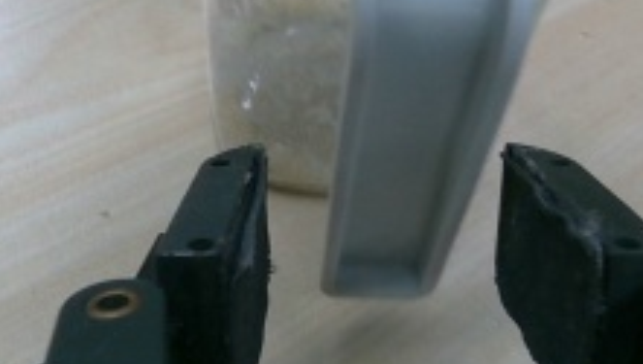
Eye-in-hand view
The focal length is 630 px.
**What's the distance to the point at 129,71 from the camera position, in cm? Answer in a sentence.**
From where the picture was taken, the point at 129,71 is about 17.8 cm away.

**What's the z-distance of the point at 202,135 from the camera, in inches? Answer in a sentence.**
The z-distance from the camera to the point at 202,135 is 6.6 in.

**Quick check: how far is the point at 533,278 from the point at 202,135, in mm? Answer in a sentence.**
Measured in 3D, the distance from the point at 533,278 to the point at 202,135 is 103 mm.

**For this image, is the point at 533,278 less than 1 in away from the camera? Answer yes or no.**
no

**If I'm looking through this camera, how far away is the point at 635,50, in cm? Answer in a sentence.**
From where the picture was taken, the point at 635,50 is about 20.3 cm away.

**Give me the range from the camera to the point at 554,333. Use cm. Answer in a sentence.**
Seen from the camera, the point at 554,333 lies at a depth of 8.3 cm.

